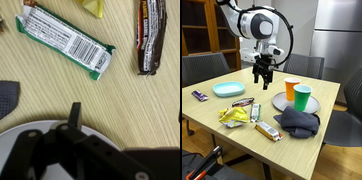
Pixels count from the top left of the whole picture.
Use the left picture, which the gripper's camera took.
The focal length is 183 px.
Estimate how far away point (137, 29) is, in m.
0.246
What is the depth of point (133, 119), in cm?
27.7
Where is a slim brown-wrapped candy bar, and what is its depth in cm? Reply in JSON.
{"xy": [151, 37], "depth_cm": 22.7}
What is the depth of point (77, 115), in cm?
13.3
